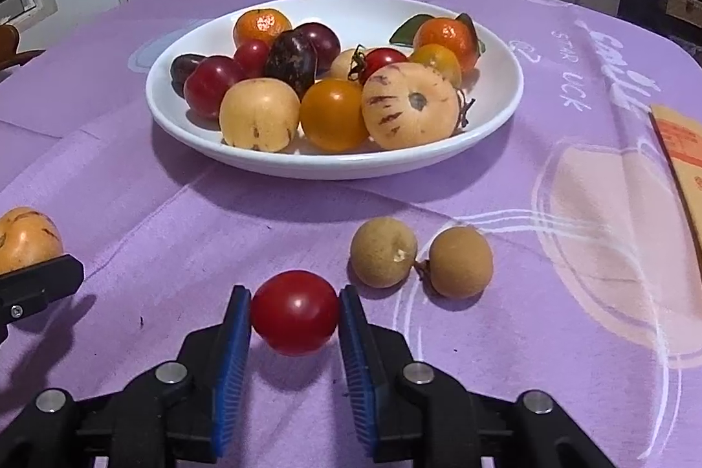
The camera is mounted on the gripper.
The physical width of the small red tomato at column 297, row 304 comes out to 2.5 cm.
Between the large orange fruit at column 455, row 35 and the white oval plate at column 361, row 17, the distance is 12.9 cm.
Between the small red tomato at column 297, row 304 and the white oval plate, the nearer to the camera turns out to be the small red tomato.
